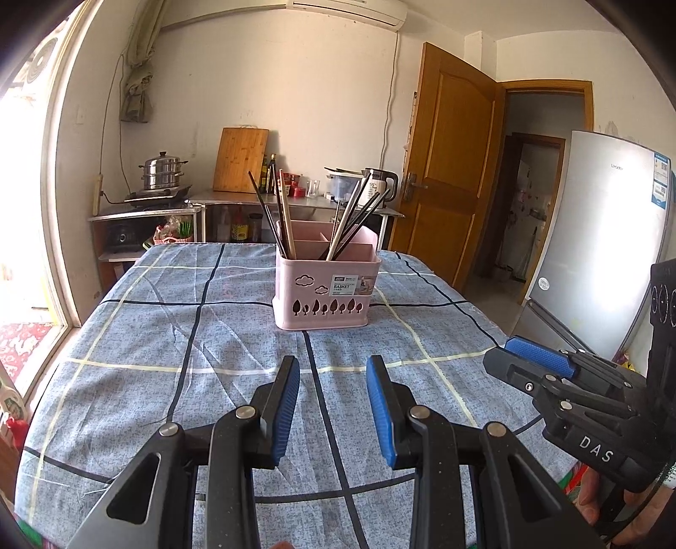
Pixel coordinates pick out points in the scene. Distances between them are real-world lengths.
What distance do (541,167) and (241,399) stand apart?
3.927m

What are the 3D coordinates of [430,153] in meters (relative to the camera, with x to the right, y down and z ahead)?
(0.593, -0.887, 1.361)

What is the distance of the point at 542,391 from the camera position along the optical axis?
9.9cm

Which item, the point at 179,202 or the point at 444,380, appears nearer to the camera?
the point at 444,380

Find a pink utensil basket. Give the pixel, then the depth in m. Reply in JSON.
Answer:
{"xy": [323, 291], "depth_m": 0.364}

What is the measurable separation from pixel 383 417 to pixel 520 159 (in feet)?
12.147

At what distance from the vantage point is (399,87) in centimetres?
140.1

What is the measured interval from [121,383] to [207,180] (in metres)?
1.616

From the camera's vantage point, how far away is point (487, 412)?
26.5 centimetres

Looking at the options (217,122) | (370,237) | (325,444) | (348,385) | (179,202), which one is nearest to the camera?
(325,444)

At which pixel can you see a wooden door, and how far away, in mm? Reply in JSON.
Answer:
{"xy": [447, 169], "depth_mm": 1439}

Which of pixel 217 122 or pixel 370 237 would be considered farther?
pixel 217 122

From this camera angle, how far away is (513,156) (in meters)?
2.314

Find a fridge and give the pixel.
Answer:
[604, 236]

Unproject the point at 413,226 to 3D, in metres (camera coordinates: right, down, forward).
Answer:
(0.507, -0.446, 1.593)

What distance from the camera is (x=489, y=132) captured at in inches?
52.91

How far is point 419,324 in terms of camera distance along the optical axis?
0.426 m

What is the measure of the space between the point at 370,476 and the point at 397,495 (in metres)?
0.032

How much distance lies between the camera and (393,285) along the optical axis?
0.560 m

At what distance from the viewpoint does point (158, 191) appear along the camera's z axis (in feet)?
3.487

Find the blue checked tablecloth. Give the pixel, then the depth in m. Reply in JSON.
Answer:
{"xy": [169, 338], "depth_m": 0.302}

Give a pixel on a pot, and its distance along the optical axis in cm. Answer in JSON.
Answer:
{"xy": [163, 173], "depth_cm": 108.1}
